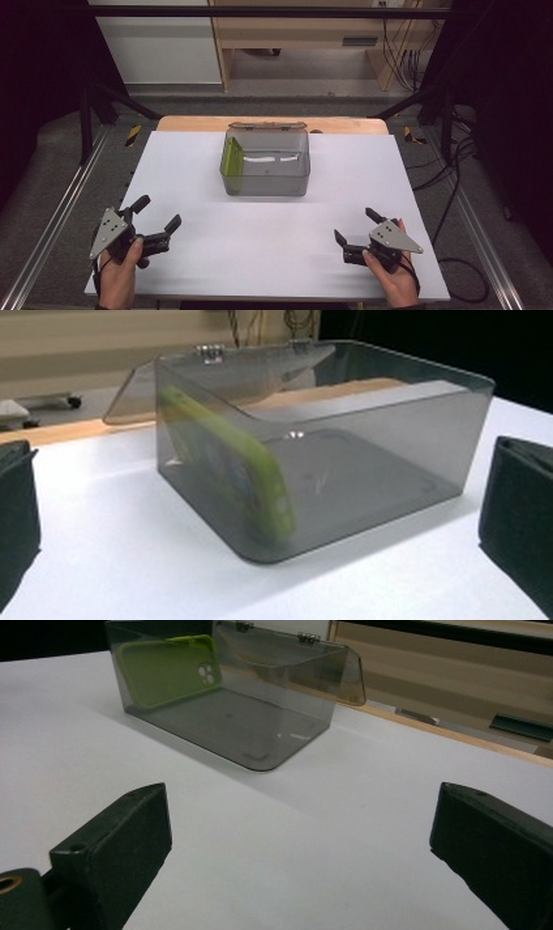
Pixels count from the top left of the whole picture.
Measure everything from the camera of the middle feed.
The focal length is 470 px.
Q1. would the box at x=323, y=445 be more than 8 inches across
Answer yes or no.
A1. yes

